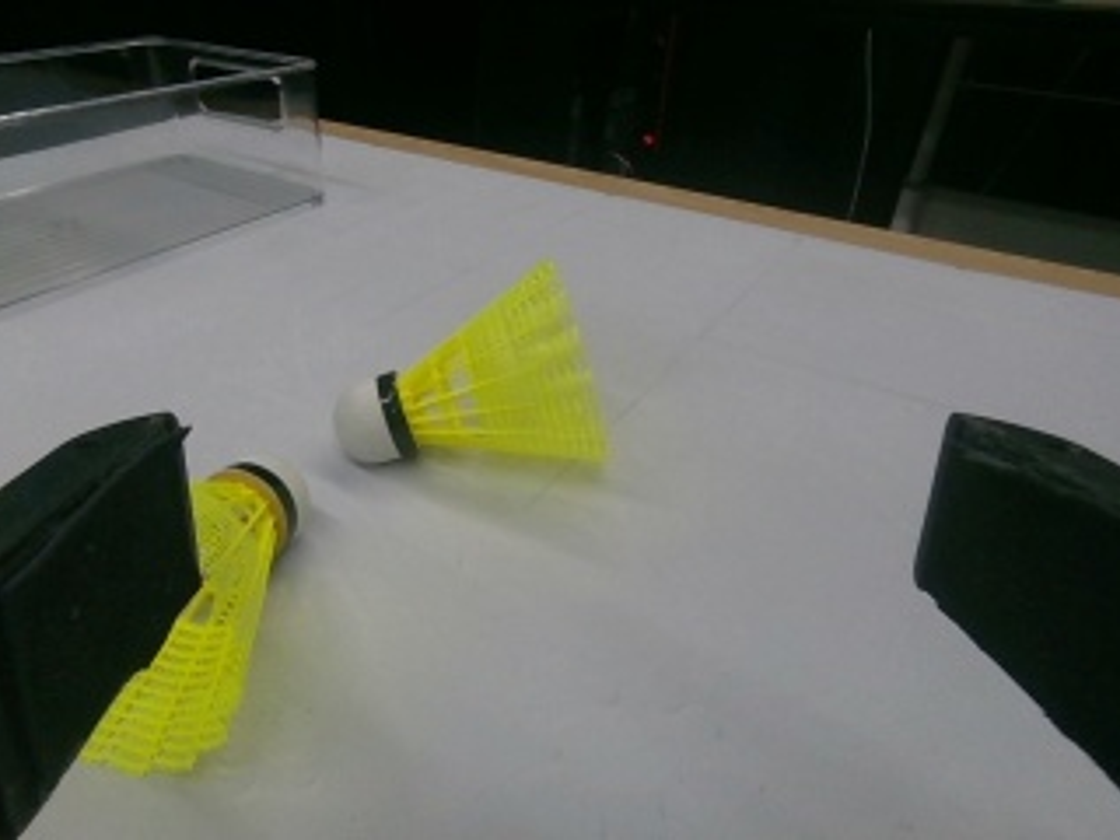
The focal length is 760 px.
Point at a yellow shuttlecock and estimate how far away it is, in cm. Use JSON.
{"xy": [166, 722], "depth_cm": 14.6}
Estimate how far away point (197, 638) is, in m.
0.146
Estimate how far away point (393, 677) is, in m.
0.177
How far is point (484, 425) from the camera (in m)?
0.227
